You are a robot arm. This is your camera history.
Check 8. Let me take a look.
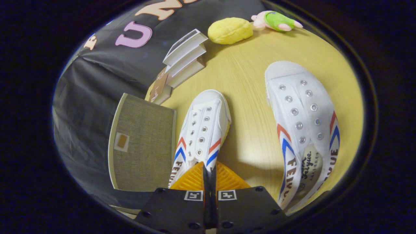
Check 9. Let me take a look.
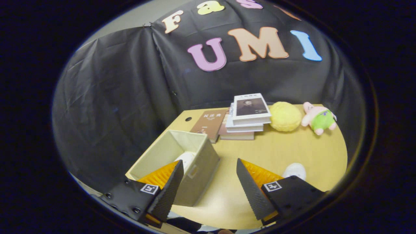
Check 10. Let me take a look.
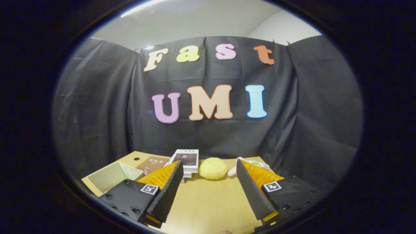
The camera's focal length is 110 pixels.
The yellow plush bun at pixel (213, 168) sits 0.507m from the camera.
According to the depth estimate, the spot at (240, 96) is 0.819m from the camera.
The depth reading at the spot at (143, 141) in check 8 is 0.210m.
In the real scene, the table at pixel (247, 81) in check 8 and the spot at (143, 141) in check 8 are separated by 0.277m, point to point.
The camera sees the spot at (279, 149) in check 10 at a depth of 0.790m.
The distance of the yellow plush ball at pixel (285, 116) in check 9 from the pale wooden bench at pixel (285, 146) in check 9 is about 0.144m.
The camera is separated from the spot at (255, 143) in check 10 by 0.817m.
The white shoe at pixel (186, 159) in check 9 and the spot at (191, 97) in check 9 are 0.721m apart.
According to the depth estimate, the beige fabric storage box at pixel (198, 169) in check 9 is 0.269m from the camera.
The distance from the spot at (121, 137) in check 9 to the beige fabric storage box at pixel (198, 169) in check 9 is 0.765m.
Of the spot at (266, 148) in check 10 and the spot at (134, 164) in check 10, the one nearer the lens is the spot at (134, 164) in check 10.
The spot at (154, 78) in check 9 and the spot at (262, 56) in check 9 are 0.906m apart.
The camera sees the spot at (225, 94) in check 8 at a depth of 0.228m.
